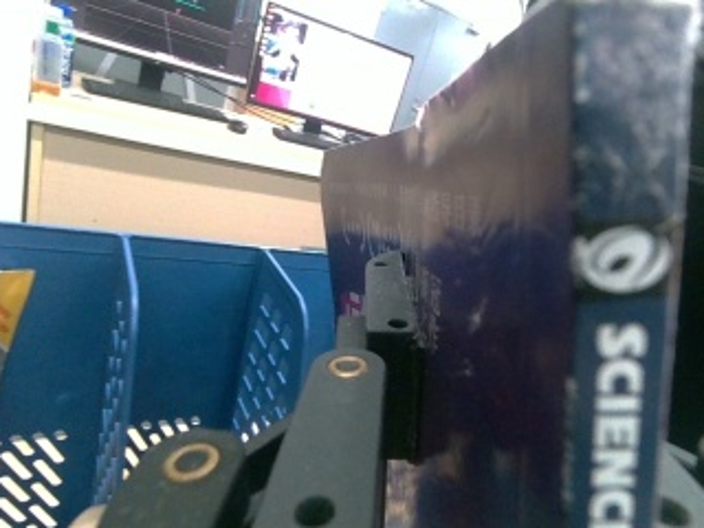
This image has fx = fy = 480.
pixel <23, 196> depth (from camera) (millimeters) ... 1278
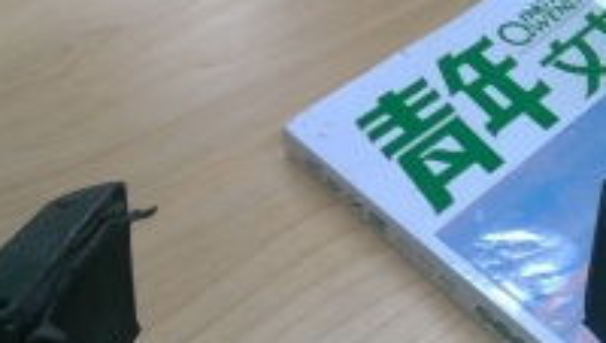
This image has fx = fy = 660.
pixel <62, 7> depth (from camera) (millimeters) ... 332
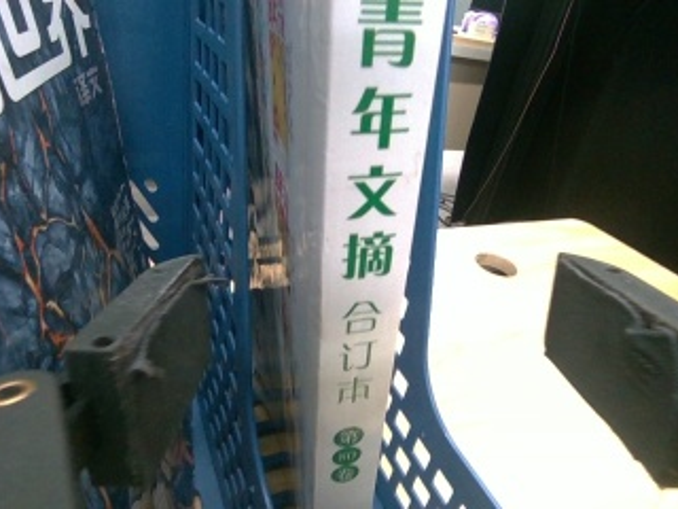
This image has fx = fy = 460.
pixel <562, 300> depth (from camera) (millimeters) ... 92
